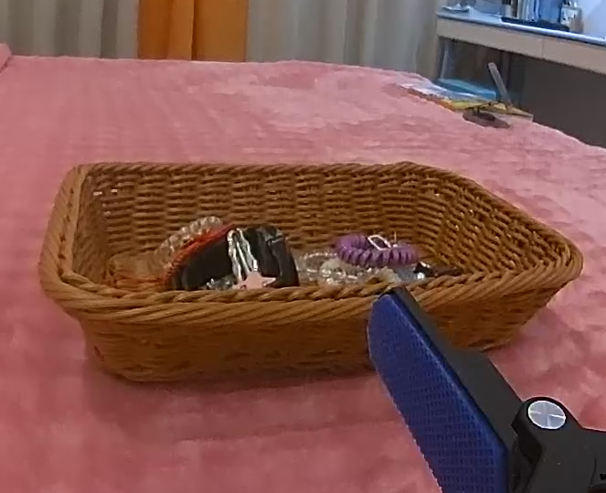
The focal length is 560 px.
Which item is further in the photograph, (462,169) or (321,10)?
(321,10)

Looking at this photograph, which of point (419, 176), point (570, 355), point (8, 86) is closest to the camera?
point (570, 355)

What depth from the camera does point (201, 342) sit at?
0.239 meters

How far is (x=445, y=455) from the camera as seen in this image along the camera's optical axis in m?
0.090

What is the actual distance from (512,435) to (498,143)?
82.5 centimetres

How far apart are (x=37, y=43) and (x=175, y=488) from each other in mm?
1977

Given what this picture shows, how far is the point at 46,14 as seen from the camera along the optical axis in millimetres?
1720

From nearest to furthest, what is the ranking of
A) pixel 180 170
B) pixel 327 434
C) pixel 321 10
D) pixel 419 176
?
pixel 327 434
pixel 180 170
pixel 419 176
pixel 321 10

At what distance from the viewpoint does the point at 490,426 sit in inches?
3.20

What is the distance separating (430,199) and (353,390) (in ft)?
0.648

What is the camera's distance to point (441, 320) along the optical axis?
272 millimetres

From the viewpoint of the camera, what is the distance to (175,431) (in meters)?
0.232

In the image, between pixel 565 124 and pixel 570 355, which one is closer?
pixel 570 355

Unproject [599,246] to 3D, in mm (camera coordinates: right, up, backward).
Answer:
(282, -13, -479)

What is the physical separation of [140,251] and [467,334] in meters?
0.215

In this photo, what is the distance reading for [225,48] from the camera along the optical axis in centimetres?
201.9

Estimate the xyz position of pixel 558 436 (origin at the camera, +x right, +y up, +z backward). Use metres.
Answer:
(0.040, -0.029, -0.076)

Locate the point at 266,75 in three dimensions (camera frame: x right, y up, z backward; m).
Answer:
(-0.078, 0.395, -1.271)

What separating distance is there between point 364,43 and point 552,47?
0.831 meters

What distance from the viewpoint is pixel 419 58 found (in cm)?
231.1

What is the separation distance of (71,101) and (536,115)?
209.2 centimetres

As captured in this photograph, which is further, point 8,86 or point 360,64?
point 360,64

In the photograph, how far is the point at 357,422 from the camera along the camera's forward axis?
0.837ft
